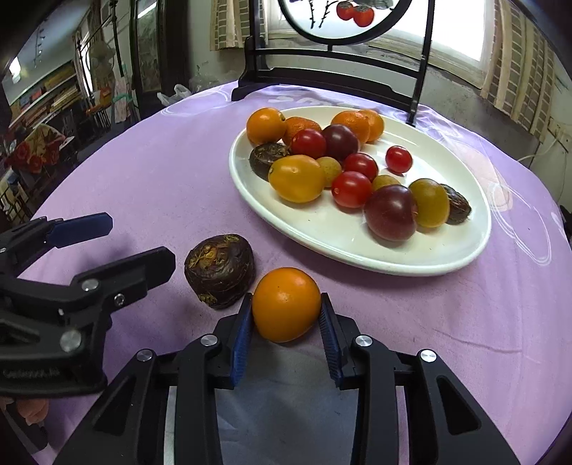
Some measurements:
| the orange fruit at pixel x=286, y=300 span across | 1.4 in |
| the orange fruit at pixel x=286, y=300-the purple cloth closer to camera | the orange fruit |
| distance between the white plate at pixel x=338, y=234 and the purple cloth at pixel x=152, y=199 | 7.1 in |
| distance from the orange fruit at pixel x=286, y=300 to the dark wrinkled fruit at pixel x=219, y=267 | 1.7 in |
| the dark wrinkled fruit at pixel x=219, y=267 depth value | 4.7 in |
